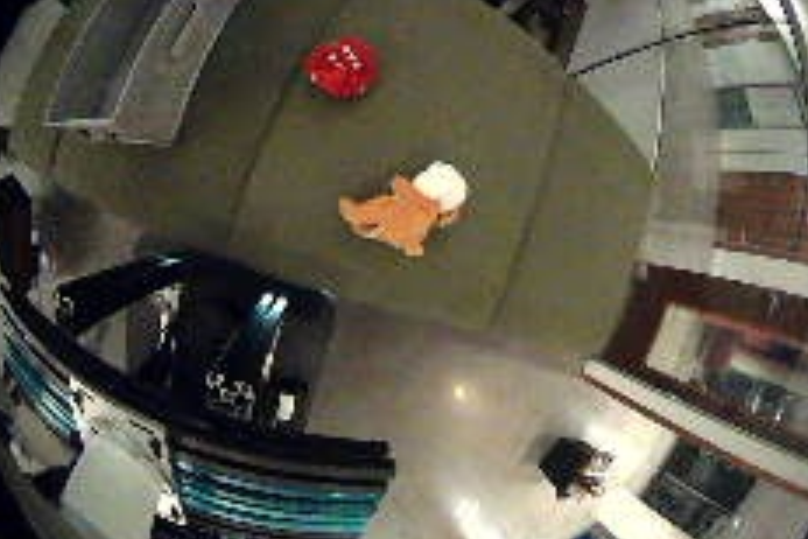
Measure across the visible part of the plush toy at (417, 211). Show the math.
Actual span ≈ 19.0 cm
Edges: (361, 236), (467, 189)
Span in the image = sqrt((467 - 361)^2 + (236 - 189)^2) = 116 px
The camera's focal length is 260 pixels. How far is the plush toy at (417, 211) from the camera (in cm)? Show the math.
Depth = focal length * actual span / span in the image = 260 * 19.0 / 116 = 42.6 cm
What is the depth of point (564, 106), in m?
0.587
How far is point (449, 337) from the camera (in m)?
1.094
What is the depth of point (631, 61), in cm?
203.5
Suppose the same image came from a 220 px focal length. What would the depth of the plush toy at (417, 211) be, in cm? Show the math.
Depth = focal length * actual span / span in the image = 220 * 19.0 / 116 = 36.0 cm
